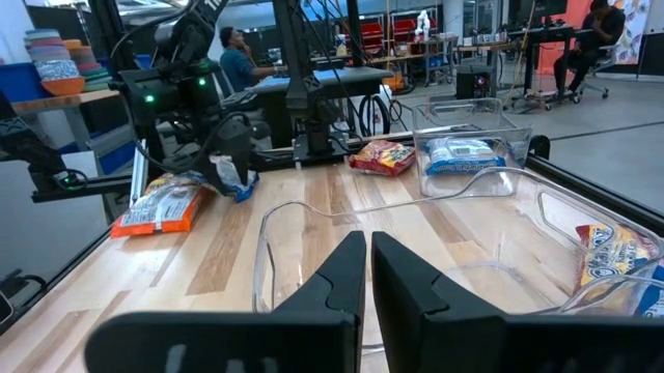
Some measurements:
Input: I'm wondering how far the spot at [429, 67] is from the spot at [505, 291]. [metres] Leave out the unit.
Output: 4.994
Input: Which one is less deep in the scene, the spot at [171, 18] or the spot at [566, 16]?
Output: spot at [171, 18]
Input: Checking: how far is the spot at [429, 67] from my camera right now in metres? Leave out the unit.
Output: 4.837
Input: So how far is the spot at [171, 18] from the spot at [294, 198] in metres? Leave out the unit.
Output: 0.332
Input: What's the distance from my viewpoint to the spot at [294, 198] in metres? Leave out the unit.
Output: 0.605
